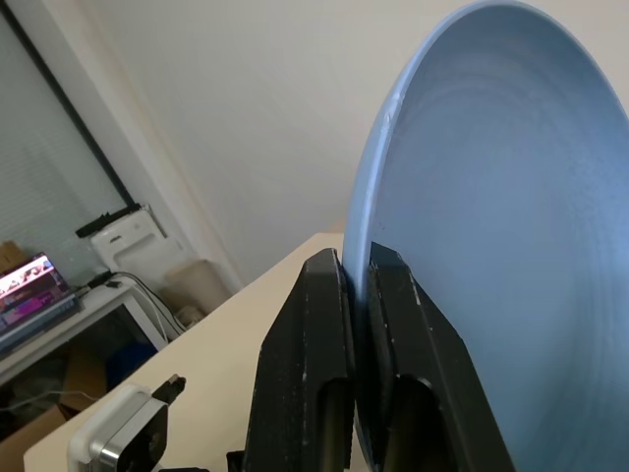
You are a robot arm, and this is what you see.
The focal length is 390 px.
The difference in camera distance, the surface at (388, 224) minus the surface at (341, 325), is 5.0 cm.
Seen from the camera, the surface at (623, 201) lies at a depth of 17.6 cm.
Of the surface at (579, 143) and the surface at (544, 55), the lower depth value goes to the surface at (544, 55).
The image puts the surface at (475, 35) at a depth of 12.2 cm.
From the look of it, the surface at (539, 23) is 13.5 cm from the camera.
